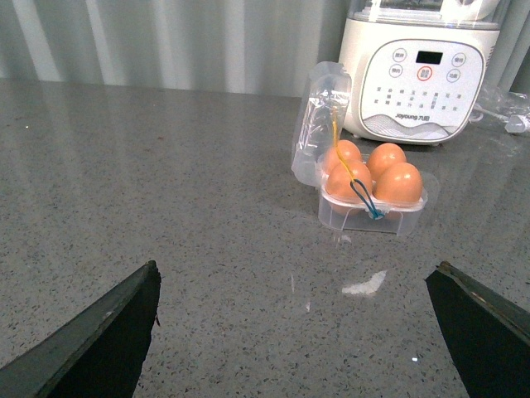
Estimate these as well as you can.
How close are the fingertips to the white kitchen appliance, distance-wise?

44.0 cm

